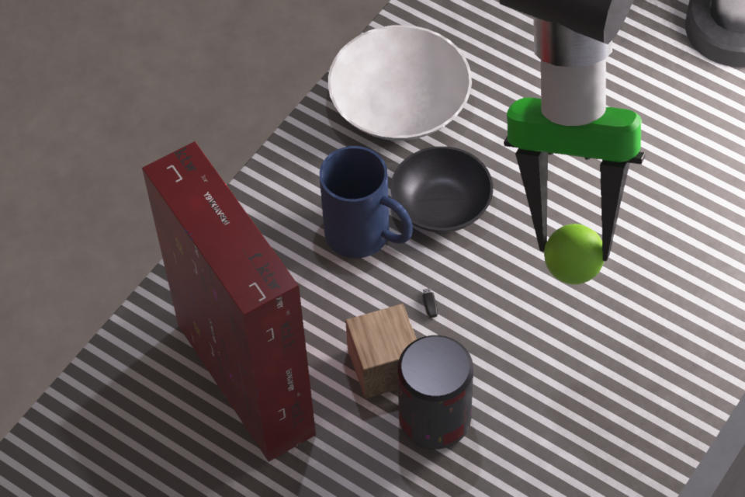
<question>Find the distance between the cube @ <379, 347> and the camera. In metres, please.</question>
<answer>1.78</answer>
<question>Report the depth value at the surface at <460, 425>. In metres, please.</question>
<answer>1.76</answer>
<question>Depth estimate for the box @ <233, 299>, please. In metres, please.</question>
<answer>1.55</answer>
